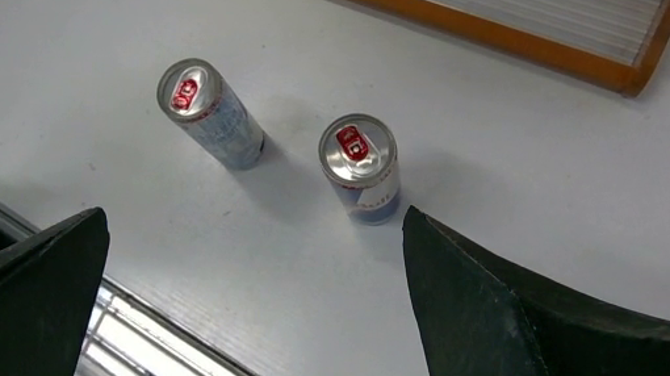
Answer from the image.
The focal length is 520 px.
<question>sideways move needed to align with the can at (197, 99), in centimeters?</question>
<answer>It's 5.1 cm left.</answer>
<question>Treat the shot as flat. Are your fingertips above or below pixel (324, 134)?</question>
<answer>In the shot, the fingertips are below pixel (324, 134).</answer>
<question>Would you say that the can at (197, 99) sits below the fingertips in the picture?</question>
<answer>No.</answer>
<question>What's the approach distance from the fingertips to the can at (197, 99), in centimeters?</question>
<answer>About 20.1 cm along the axis.</answer>
